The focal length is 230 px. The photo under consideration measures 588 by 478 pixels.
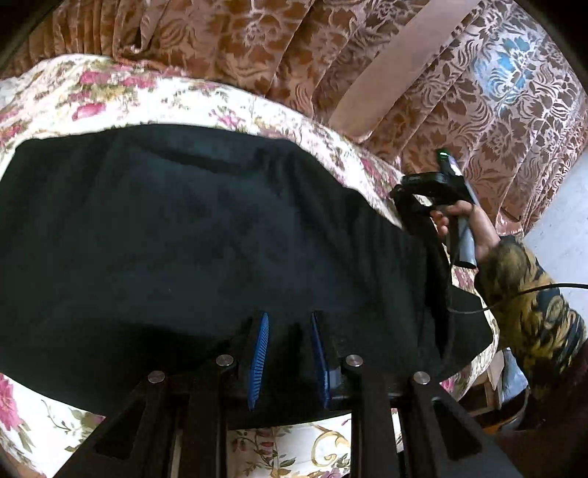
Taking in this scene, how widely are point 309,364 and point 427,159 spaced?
69.1cm

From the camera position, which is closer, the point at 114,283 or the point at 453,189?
the point at 114,283

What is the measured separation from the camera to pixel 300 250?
0.19 metres

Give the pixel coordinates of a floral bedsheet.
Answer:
(110,88)

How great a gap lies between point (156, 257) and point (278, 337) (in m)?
0.10

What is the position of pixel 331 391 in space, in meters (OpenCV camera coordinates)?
(0.014, 0.046, 0.066)

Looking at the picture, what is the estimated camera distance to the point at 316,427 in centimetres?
12.7

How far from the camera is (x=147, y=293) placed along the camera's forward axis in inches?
4.53

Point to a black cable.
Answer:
(542, 287)

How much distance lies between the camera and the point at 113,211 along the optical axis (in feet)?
0.40

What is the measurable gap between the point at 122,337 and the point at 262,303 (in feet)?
0.31

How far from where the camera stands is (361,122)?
450 millimetres

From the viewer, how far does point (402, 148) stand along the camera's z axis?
1.822 feet

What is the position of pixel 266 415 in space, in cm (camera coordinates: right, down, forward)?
(-1.4, 9.9, 11.4)

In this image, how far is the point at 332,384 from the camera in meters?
0.07

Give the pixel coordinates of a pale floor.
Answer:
(562, 221)

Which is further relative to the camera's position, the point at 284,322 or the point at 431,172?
the point at 431,172

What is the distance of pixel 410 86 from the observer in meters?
0.36

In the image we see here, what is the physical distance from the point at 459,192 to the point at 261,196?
28.2 cm

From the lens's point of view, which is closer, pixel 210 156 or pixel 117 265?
pixel 117 265
